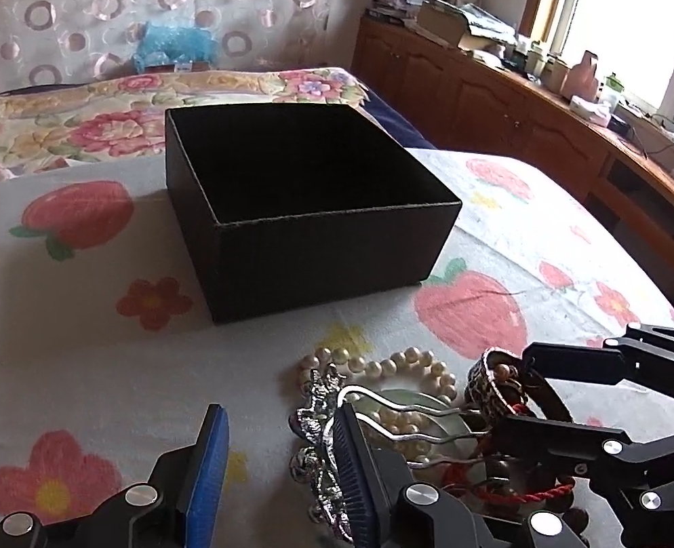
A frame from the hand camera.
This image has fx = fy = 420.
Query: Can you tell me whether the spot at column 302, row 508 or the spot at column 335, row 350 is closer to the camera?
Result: The spot at column 302, row 508.
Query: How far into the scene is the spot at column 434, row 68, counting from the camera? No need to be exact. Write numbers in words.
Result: One hundred sixty-eight centimetres.
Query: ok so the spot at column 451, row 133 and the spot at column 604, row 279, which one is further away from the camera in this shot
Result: The spot at column 451, row 133.
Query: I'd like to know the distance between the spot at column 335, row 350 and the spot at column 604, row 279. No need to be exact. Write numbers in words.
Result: Twenty-eight centimetres.
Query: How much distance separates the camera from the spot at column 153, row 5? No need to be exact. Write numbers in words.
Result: One hundred fifty-one centimetres.
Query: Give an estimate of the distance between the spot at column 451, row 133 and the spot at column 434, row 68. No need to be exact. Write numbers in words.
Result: Thirty-one centimetres.
